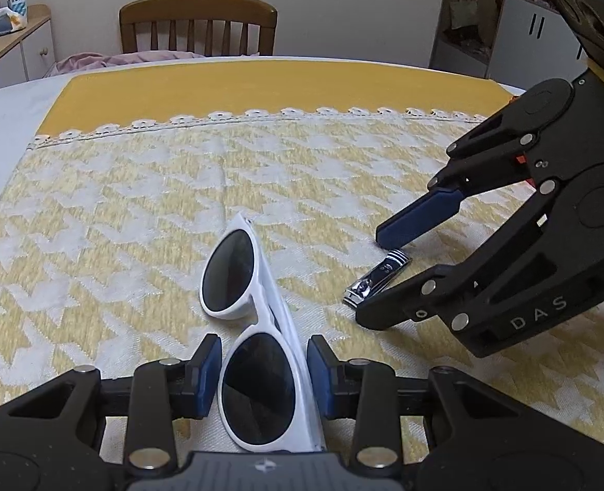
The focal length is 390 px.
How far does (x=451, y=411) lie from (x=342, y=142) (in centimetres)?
27.8

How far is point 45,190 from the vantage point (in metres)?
0.234

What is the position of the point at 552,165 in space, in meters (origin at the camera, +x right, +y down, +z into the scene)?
(0.102, -0.032, 0.131)

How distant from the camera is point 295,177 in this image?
274mm

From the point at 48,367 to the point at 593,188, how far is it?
23.3 centimetres

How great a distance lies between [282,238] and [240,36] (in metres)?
0.891

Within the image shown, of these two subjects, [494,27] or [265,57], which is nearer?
[265,57]

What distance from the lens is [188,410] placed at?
0.098 m

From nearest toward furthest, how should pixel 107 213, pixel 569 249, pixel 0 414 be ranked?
1. pixel 0 414
2. pixel 569 249
3. pixel 107 213

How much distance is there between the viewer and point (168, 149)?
286mm

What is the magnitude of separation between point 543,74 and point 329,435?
2547 millimetres

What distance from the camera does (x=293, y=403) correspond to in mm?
117

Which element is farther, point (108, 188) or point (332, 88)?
point (332, 88)

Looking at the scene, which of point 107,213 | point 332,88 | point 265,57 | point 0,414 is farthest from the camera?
point 265,57

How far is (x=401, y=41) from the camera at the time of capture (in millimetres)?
1224

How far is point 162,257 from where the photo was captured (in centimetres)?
20.2

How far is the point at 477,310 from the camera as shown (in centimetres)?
12.3

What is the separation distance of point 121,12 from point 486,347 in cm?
112.2

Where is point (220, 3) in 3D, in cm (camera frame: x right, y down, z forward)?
(-19.9, -63.5, 86.0)

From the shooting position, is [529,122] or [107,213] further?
[107,213]

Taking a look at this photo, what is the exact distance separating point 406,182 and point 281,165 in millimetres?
96

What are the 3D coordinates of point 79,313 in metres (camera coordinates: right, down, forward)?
(-0.109, 0.034, 0.168)

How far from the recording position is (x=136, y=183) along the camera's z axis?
249 millimetres
